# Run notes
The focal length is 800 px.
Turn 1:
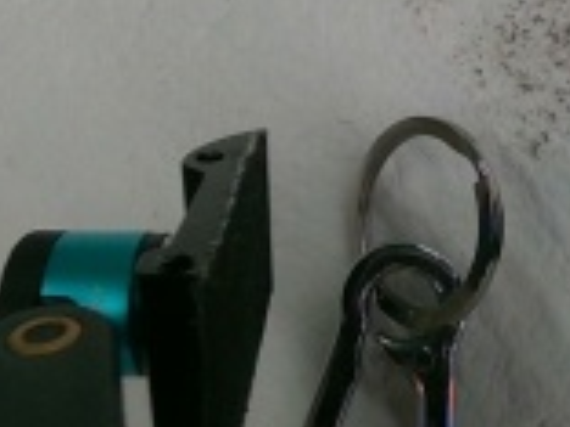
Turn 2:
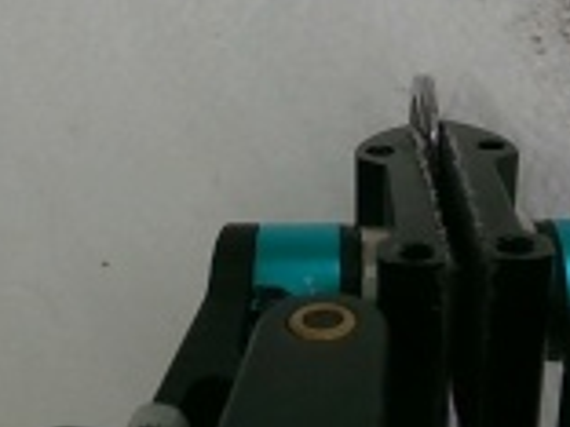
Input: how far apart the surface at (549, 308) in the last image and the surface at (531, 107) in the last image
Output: It's about 51 mm.
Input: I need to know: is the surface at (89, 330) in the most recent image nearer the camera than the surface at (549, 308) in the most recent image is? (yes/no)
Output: no
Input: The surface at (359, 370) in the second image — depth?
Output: Approximately 61 mm.
